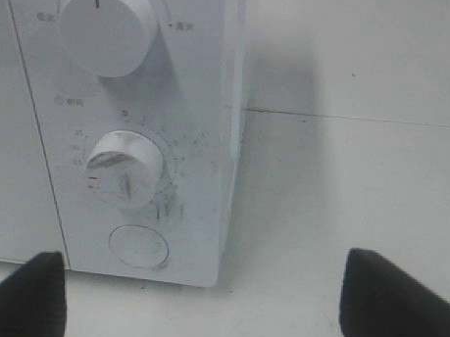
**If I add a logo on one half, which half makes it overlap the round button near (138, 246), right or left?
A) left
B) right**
A

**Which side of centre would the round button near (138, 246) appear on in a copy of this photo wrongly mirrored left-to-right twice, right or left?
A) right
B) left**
B

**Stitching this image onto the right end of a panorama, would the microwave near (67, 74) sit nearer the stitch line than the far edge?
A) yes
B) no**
A

